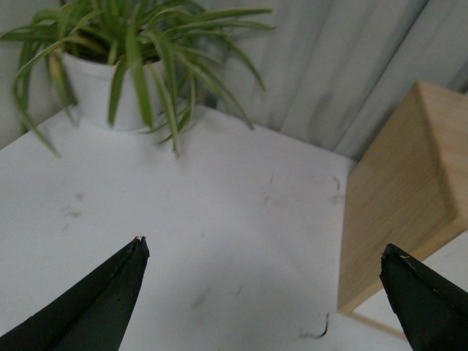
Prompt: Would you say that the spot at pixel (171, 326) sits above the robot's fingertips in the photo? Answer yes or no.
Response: No.

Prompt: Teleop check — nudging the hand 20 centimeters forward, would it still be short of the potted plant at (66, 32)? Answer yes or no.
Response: Yes.

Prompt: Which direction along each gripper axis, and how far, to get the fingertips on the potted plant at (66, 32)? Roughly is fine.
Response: Left 0.24 meters, up 0.05 meters, forward 0.36 meters.

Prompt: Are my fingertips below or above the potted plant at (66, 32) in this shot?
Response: Below.

